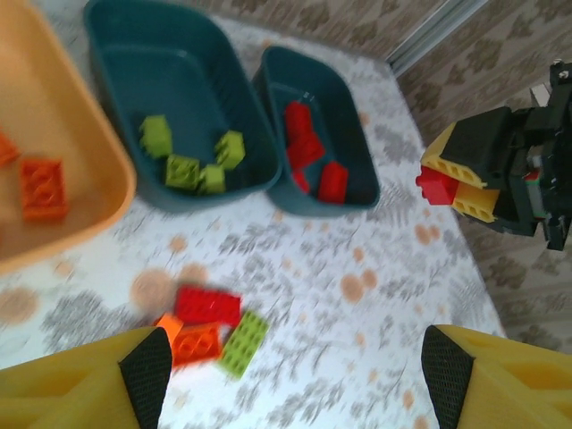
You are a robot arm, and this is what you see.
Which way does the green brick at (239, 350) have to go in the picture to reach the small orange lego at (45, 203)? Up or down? up
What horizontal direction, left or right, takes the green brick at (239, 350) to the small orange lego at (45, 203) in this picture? left
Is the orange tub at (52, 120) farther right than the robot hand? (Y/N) N
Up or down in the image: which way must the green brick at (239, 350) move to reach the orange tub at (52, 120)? up
